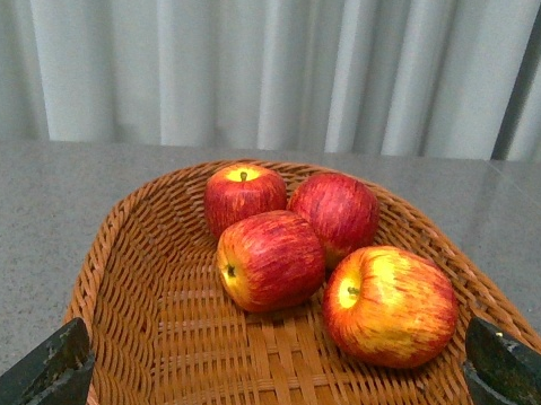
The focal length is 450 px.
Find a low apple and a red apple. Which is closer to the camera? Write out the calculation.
Low apple: at (243, 190), depth ≈ 33.9 cm
Red apple: at (389, 301), depth ≈ 23.7 cm
Compare the depths: 23.7 < 33.9
Answer: red apple
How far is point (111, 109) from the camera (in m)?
0.655
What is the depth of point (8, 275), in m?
0.364
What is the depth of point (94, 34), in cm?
59.3
